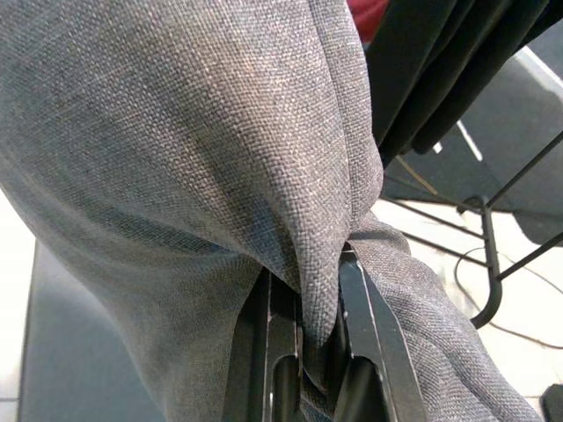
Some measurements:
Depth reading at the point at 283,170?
62 mm.
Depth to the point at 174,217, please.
75 mm.
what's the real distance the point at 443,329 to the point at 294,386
59 mm.
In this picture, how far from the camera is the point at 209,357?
113 mm.
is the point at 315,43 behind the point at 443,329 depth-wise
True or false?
False.
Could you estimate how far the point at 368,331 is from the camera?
69 mm.
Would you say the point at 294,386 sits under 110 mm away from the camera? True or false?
True.
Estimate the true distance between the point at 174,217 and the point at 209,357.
59 mm.
